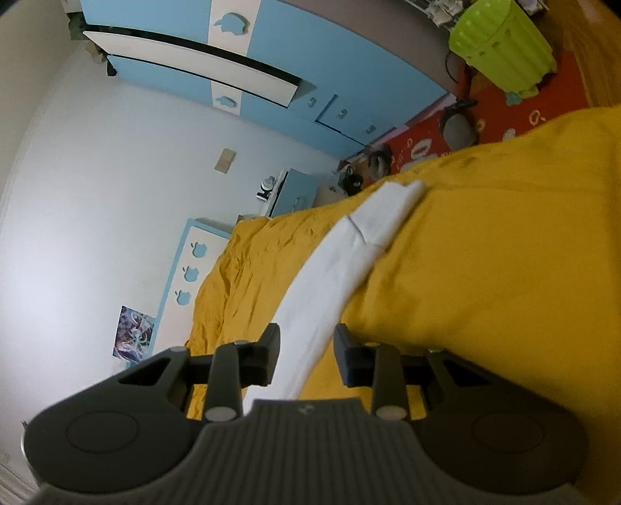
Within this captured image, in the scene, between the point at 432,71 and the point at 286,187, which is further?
the point at 286,187

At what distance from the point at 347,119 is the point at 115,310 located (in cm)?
197.1

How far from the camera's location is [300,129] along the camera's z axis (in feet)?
5.752

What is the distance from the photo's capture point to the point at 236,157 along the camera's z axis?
6.094 ft

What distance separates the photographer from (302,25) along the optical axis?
800mm

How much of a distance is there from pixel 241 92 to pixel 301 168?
70.9cm

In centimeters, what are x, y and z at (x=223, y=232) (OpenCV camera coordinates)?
(-55.3, -18.2, 182.3)

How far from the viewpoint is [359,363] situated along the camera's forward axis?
0.093 metres

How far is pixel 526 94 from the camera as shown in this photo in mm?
635

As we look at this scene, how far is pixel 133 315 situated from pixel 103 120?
4.811 ft

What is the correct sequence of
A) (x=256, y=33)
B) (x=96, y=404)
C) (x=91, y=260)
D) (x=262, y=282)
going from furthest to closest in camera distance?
(x=91, y=260) → (x=256, y=33) → (x=262, y=282) → (x=96, y=404)

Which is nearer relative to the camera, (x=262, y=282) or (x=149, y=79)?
(x=262, y=282)

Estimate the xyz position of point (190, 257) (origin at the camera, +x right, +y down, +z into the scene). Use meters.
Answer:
(-0.776, -0.016, 1.797)

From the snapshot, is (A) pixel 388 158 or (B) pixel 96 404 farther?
(A) pixel 388 158

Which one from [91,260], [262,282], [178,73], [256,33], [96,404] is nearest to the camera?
[96,404]

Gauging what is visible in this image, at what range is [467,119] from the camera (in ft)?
3.056

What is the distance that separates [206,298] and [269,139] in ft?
3.841

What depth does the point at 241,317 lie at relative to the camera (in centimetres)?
78.9

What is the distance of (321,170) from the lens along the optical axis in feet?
6.588

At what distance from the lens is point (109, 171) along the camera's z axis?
1.630 meters

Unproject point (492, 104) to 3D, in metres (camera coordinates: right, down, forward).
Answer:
(0.689, -0.582, 0.806)

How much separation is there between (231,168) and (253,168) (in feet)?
0.501

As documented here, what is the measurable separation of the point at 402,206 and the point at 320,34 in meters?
1.031
